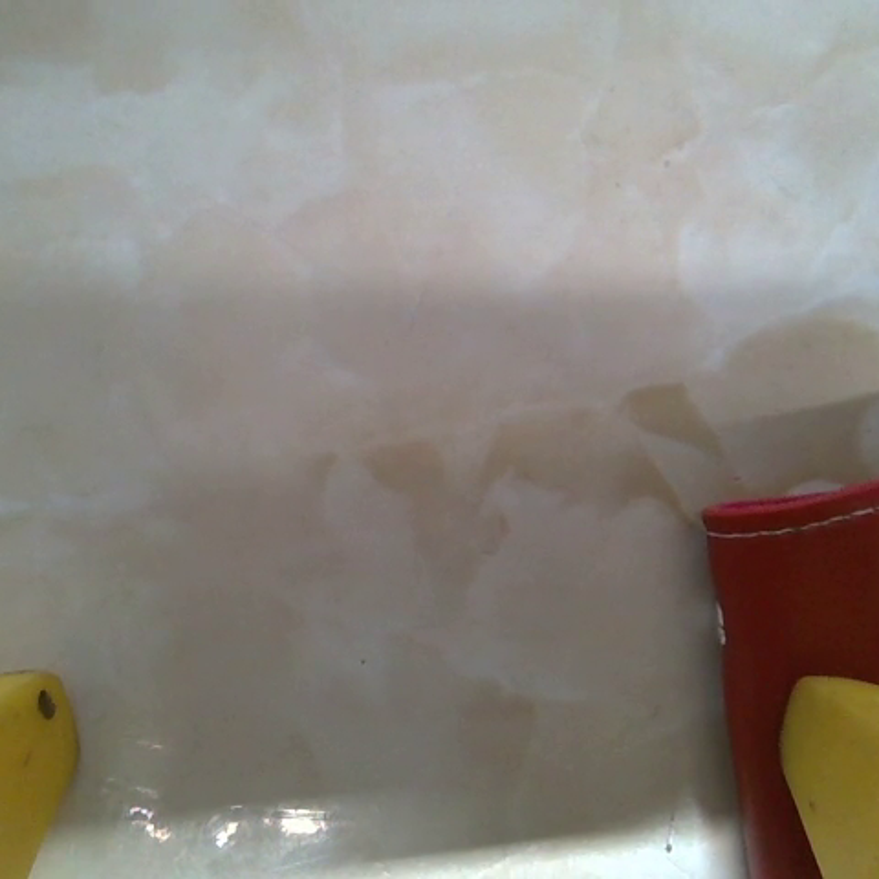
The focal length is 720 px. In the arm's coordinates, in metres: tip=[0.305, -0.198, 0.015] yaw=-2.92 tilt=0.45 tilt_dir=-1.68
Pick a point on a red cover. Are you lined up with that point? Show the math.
Red cover: pixel (878, 581)
Spot straight below the gripper: (421, 696)
Error right in the image ~ 0.058 m
Error up in the image ~ 0.017 m
Image right, in the arm's axes = (cos(yaw), sin(yaw)) = (cos(-2.92), sin(-2.92)) = (-0.976, -0.220)
Image up, in the arm's axes = (-sin(yaw), cos(yaw)) = (0.220, -0.976)
Move = error right * image right + error up * image up = 0.058 * (-0.976, -0.220) + 0.017 * (0.220, -0.976) = (-0.053, -0.029) m
Goal = tip + move = (0.305, -0.198) + (-0.053, -0.029) = (0.252, -0.227) m
Distance to move = sqrt((-0.053)**2 + (-0.029)**2) = 0.060 m
Lined up (within 0.02 m)? 0.060 >= 0.02, so no
